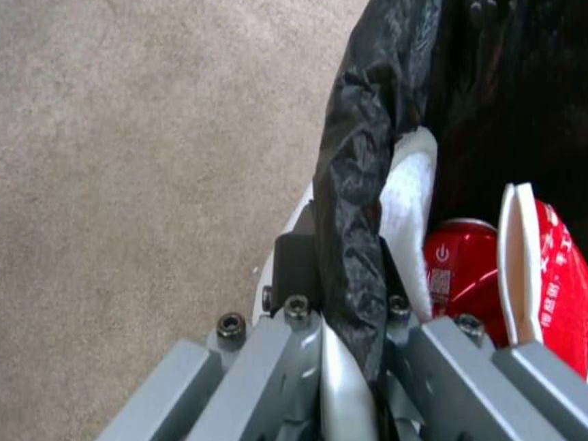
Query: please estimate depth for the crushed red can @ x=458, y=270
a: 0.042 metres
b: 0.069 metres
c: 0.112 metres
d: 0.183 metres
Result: d
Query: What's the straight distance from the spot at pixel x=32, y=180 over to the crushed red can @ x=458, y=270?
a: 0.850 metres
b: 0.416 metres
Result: b
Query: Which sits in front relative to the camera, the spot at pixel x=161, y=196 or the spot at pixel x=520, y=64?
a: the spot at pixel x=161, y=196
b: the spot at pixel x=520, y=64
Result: b
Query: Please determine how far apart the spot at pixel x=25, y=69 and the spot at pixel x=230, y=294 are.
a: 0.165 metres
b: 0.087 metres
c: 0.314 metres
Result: c
